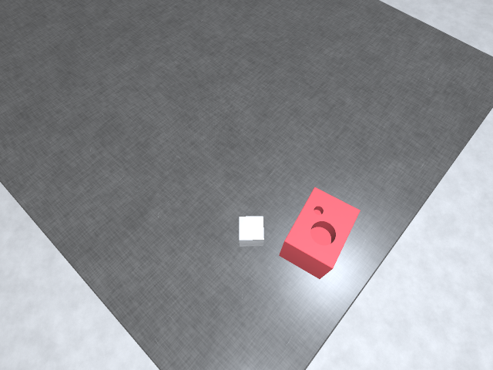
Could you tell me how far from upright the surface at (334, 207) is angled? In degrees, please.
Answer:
90
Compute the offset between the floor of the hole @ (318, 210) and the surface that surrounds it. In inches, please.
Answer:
0.5
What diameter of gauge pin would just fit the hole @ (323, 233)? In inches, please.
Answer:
1.2
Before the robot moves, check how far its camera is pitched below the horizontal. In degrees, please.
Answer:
64
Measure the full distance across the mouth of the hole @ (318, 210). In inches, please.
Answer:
0.5
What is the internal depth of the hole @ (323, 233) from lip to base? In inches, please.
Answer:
0.9
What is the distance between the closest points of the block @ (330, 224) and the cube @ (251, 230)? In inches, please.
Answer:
1.0
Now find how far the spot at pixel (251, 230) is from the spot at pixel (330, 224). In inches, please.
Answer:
4.2
